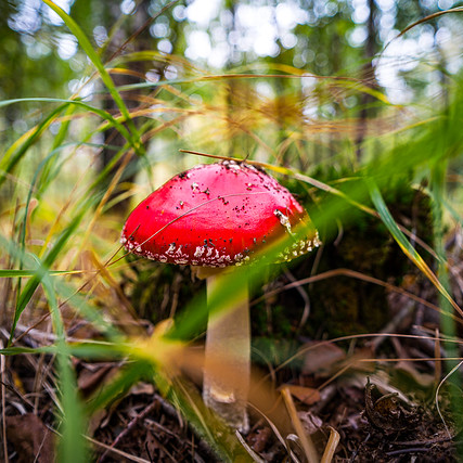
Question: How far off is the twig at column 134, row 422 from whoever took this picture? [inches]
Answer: approximately 7.8 in

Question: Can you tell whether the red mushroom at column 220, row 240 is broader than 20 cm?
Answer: no

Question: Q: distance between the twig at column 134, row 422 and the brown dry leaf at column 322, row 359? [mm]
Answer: approximately 105 mm

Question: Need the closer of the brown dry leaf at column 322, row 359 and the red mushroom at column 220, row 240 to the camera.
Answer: the red mushroom

